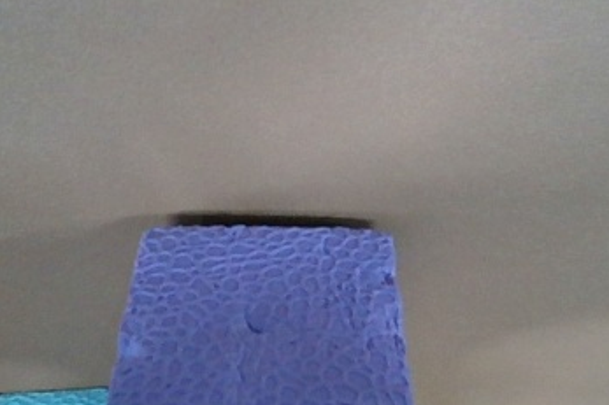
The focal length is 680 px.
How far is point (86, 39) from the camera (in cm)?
14.1
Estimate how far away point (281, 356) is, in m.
0.132
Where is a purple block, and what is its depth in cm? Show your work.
Pixel: (262, 395)
Edge pixels: (111, 393), (404, 358)
Size in the image = sqrt((404 - 111)**2 + (393 - 358)**2) = 295 px
Physical size ~ 5.6 cm
Distance = focal length * physical size / size in the image = 680 * 5.6 / 295 = 12.9 cm
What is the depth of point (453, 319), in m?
0.195
